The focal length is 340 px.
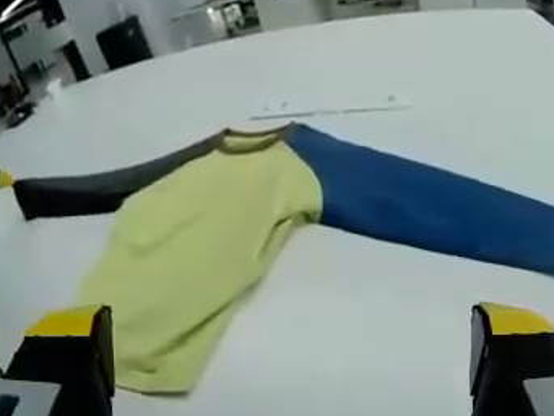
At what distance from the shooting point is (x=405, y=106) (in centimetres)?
51.2

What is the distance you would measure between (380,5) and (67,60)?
3.841m

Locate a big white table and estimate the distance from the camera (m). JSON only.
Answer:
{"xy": [493, 119], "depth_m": 0.425}

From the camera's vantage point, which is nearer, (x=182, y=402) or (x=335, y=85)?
(x=182, y=402)

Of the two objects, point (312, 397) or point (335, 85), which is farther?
point (335, 85)

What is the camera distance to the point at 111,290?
36.7 centimetres

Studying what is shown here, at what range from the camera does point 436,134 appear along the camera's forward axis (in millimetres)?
441

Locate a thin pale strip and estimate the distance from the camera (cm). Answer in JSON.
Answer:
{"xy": [327, 111], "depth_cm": 56.8}

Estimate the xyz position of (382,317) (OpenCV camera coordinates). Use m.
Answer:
(0.091, 0.099, 0.284)

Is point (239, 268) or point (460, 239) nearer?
point (460, 239)

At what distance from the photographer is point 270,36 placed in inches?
40.20

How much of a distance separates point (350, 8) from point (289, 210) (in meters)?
4.216

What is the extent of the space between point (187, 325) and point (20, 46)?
6730mm

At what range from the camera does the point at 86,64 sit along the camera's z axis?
2.975 m

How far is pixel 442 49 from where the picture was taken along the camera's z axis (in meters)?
0.635

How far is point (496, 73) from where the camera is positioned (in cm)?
51.0

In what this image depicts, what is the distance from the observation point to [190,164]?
0.549 metres

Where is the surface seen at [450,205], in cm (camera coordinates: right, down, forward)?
(18.9, 0.2, 34.3)

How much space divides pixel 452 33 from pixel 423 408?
2.703 ft
